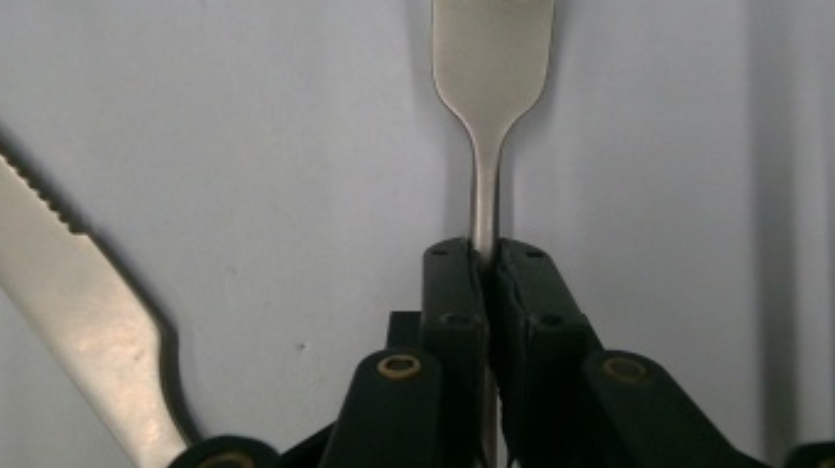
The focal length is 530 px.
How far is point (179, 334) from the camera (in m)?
0.11
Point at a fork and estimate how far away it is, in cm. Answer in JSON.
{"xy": [490, 25], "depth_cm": 9.0}
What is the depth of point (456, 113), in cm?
9.4
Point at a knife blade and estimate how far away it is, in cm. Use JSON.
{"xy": [77, 300], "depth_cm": 10.7}
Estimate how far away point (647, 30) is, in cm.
11.2
